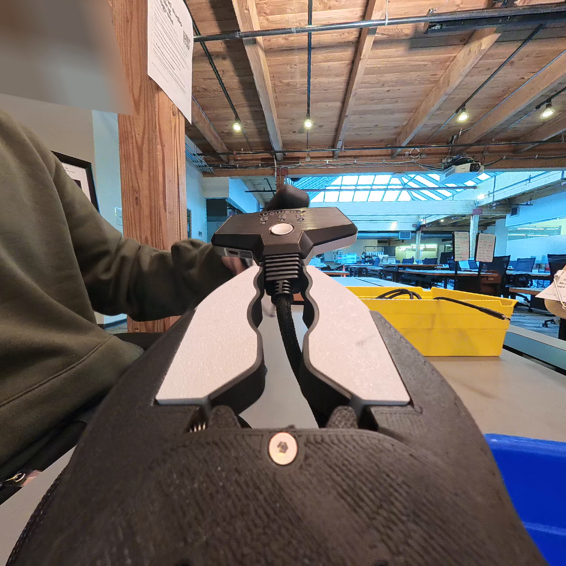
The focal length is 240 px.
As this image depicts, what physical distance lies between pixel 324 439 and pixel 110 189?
3.723m

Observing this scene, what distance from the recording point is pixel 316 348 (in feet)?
0.256

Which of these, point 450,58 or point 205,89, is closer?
point 450,58

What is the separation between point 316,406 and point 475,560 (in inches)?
1.70

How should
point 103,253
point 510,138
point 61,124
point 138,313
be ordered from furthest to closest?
point 510,138
point 61,124
point 138,313
point 103,253

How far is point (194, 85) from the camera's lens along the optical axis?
11.369 ft

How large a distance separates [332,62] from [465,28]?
1443 mm

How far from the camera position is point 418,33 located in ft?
8.662

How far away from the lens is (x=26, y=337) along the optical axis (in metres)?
0.217

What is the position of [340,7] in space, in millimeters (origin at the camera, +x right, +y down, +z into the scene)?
(582, -2782, 2398)

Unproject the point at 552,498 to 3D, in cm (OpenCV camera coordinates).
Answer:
(8.4, 6.7, 7.5)

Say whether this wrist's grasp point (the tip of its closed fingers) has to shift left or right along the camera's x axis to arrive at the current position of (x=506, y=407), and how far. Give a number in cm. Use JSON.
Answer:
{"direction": "right", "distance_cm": 25.4}

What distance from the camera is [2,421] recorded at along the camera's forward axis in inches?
7.44

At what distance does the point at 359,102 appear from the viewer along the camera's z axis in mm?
3797

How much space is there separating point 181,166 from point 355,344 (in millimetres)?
1112

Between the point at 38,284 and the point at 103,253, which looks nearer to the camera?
the point at 38,284

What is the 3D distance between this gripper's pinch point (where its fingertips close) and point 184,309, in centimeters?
31.9

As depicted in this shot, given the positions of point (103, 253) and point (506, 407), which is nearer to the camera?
point (506, 407)

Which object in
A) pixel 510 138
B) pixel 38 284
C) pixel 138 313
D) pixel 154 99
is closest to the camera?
pixel 38 284

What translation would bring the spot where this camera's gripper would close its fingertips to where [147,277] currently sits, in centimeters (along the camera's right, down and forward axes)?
(-22.3, -0.1, 24.6)

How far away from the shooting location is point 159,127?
0.841 m

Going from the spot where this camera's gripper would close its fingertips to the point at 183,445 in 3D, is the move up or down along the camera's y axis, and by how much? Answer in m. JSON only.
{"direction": "down", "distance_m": 0.042}

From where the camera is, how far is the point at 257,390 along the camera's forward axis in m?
0.076

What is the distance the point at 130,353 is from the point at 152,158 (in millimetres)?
791

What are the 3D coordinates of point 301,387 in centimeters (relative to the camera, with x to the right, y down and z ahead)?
(0.6, 3.5, 8.0)

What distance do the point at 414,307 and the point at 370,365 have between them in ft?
1.219

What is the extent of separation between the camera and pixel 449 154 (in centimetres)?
494.5
